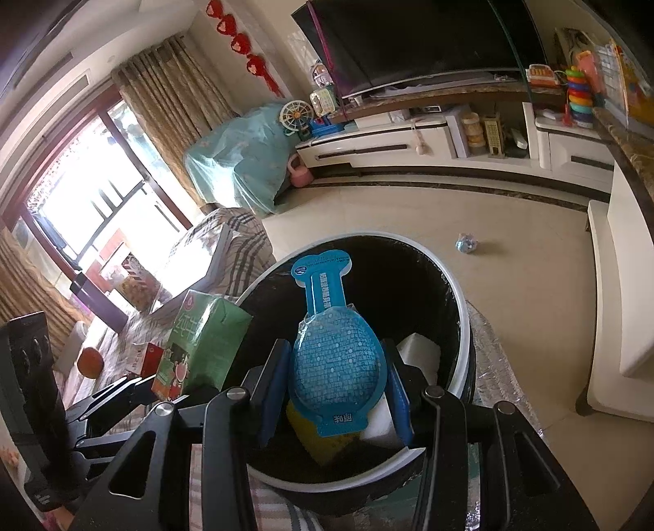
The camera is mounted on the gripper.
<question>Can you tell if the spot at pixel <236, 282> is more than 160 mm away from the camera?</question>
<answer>yes</answer>
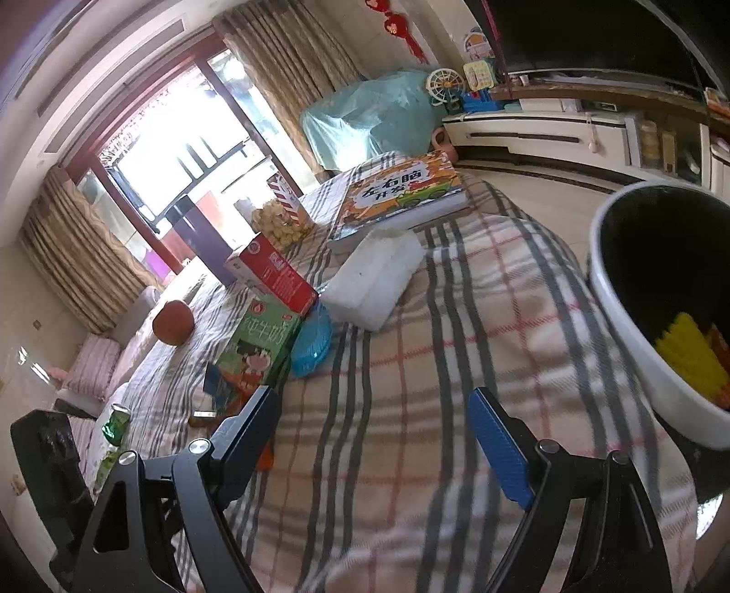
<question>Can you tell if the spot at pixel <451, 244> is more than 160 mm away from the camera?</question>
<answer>yes</answer>
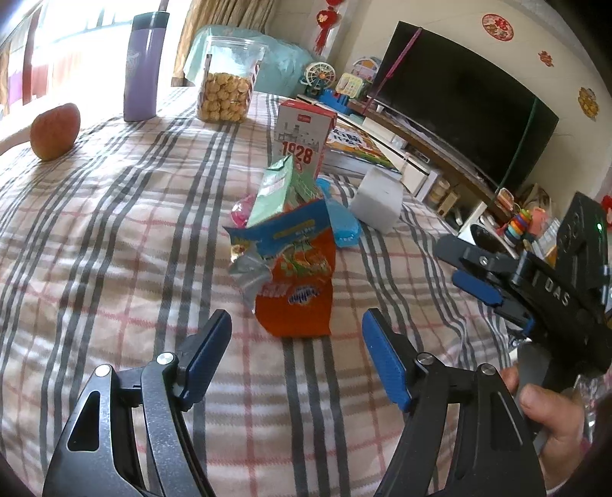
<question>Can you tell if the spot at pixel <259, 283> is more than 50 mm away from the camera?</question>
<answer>yes</answer>
